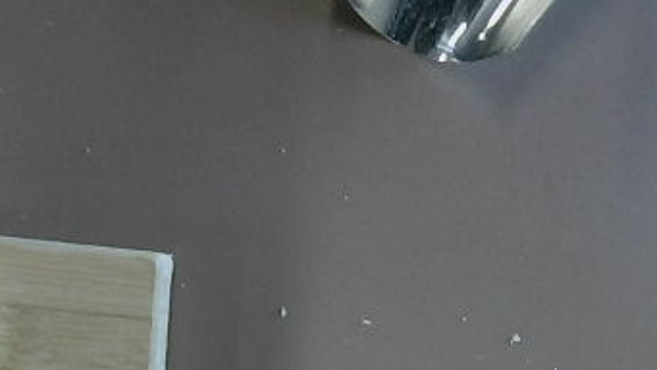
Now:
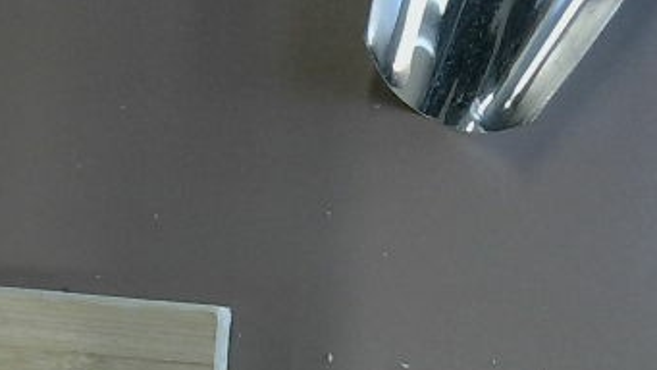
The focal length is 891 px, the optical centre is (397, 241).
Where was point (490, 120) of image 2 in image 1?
[464, 50]
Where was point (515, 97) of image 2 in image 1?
[494, 22]
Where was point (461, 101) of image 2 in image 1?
[434, 25]
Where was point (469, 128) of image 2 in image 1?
[441, 58]
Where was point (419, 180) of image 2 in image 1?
[385, 115]
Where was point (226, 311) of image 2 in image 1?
[167, 258]
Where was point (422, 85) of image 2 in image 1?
[390, 8]
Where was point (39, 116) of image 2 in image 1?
out of view
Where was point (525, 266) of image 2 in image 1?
[501, 214]
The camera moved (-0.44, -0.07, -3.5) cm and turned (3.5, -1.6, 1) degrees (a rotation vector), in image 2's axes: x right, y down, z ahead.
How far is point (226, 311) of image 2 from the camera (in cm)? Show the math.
Match in image 1: (167, 258)
Lens distortion: small
Corrected for the turn = (167, 258) rotated by (-3.5, 1.6, -1) degrees = (193, 316)
Parallax in x = 193 - 226 = -33 px
Pixels from centre = 193 - 397 = -204 px
Depth = (focal length * move right - pixels from centre * move ahead) / parallax = (891 * (-0.44) - (-204) * (-3.5)) / (-33) = (-392.04 - 714) / (-33) = -1106.04 / (-33) = 33.5 cm
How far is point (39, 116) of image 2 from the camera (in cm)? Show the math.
Match in image 1: out of view, so can't triangulate
Depth ≈ 34.8 cm
